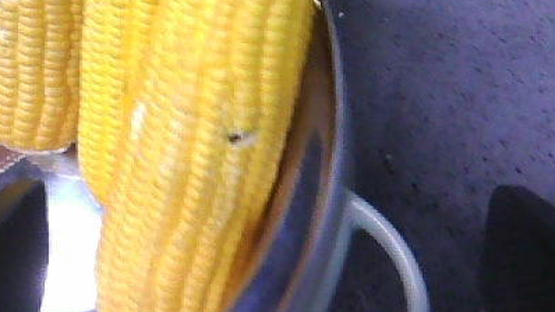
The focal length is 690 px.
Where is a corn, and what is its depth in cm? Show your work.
Pixel: (208, 105)
Edge pixels: (148, 49), (296, 88)
Apparent size = √((296 - 148)² + (88 - 49)²) = 153 px
Real size ≈ 4.7 cm
Depth = focal length · real size / apparent size = 690 · 4.7 / 153 = 21.2 cm
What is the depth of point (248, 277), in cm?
20.5
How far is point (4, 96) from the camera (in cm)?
26.4
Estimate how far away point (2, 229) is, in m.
0.10
